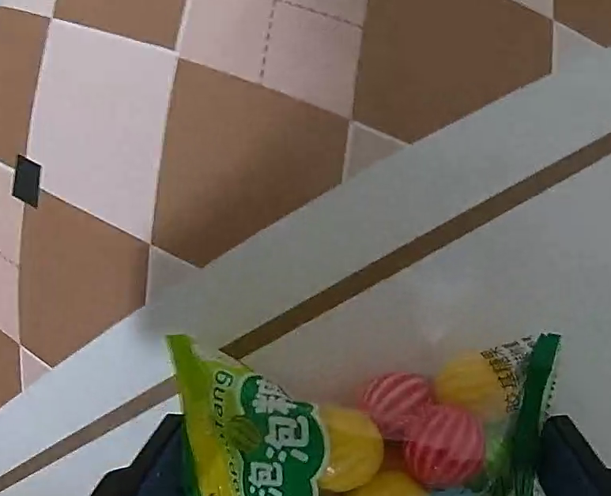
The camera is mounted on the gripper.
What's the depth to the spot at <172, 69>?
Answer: Around 4.5 inches.
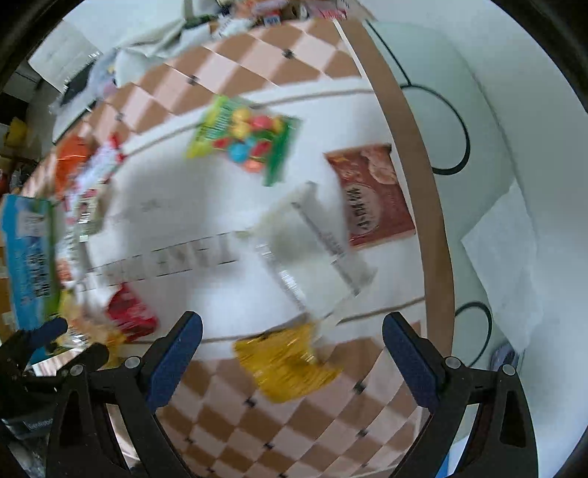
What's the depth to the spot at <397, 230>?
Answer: Around 7.7 inches.
